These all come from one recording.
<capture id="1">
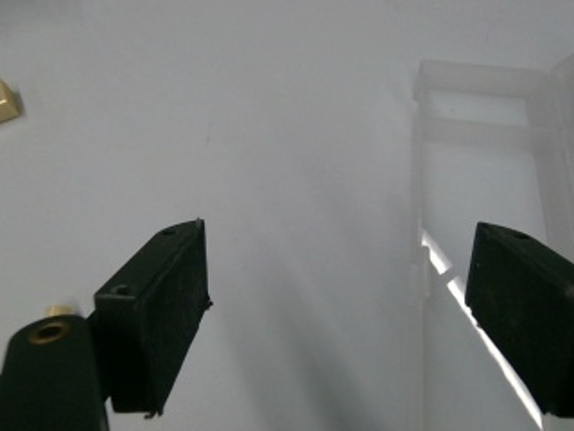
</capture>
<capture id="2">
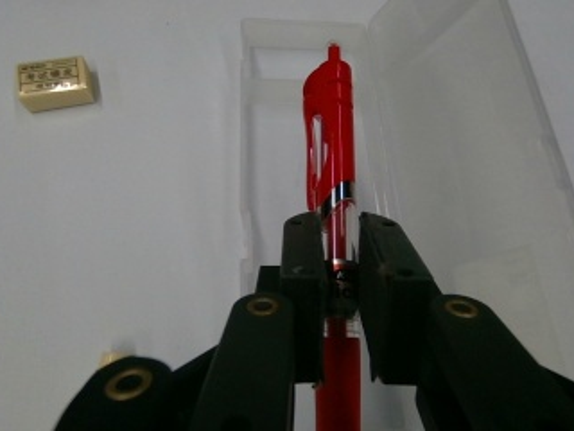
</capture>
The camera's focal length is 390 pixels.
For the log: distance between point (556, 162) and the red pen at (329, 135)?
approx. 7.9 centimetres

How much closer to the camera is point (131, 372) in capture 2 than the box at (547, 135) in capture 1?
16.0 centimetres

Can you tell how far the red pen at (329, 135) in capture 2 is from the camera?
approx. 9.7 centimetres

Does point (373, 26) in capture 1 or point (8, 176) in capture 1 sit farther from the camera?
point (373, 26) in capture 1

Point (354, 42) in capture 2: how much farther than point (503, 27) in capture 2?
approx. 9.8 centimetres

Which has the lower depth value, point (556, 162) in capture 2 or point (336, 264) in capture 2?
point (336, 264) in capture 2

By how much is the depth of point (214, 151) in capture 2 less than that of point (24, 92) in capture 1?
4.0 centimetres

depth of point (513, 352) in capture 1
approx. 8.0 centimetres

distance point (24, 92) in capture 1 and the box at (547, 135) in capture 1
approx. 31.6 centimetres

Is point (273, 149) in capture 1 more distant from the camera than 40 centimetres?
no

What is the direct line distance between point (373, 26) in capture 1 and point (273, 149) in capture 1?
approx. 12.3 centimetres

